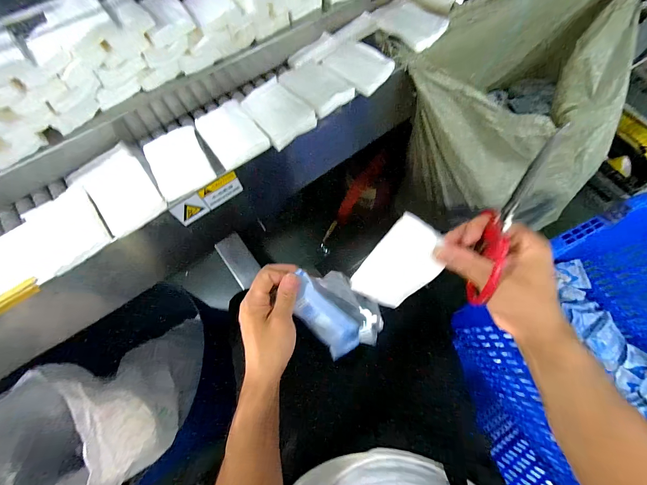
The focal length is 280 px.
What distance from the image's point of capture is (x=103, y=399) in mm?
503

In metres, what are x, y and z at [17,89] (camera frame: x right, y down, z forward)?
(-0.404, -0.202, 0.374)

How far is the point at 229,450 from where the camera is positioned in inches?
12.89

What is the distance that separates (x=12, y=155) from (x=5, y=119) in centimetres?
5.2

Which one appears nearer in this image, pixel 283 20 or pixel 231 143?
pixel 231 143

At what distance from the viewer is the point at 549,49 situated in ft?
2.54

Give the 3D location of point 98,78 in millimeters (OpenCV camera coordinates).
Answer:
(-331, -241, 416)

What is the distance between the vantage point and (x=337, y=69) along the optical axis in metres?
0.44

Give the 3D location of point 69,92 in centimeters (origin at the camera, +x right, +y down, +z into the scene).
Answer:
(-36.4, -21.5, 40.6)

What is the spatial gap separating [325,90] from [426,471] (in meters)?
0.58

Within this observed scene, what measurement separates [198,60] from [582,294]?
111.0 cm

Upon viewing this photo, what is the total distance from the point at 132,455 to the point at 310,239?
963 mm

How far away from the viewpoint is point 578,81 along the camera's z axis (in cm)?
66.4

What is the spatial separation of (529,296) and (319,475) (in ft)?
1.32

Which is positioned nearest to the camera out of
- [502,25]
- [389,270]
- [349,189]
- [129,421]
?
[389,270]

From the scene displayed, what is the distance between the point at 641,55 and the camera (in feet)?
3.38

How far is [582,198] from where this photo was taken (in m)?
1.32

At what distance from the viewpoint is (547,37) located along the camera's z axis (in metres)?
0.72

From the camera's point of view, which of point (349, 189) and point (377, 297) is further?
point (349, 189)

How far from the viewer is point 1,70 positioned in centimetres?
35.4

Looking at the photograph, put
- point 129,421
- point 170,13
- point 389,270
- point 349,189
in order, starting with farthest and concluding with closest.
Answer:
point 349,189
point 129,421
point 170,13
point 389,270

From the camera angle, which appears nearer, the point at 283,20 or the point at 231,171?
the point at 231,171

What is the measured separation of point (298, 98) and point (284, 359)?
0.36 metres
